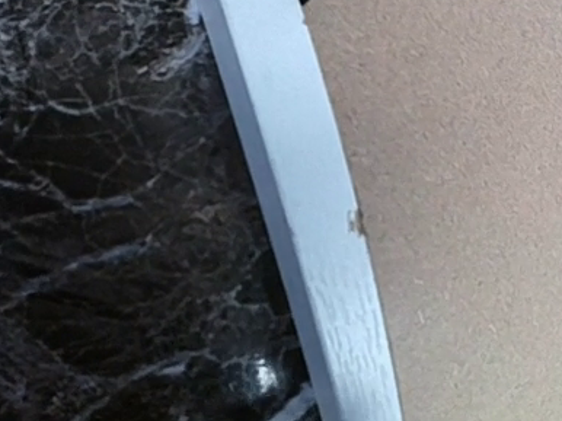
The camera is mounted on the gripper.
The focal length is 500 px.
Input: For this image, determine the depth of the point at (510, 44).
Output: The point at (510, 44) is at a depth of 11.9 centimetres.
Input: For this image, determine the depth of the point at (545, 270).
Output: The point at (545, 270) is at a depth of 13.0 centimetres.
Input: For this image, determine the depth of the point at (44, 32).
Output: The point at (44, 32) is at a depth of 8.7 centimetres.
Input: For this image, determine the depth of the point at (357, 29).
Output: The point at (357, 29) is at a depth of 10.3 centimetres.
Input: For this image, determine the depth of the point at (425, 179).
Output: The point at (425, 179) is at a depth of 11.2 centimetres.
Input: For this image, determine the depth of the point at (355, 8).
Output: The point at (355, 8) is at a depth of 10.2 centimetres.
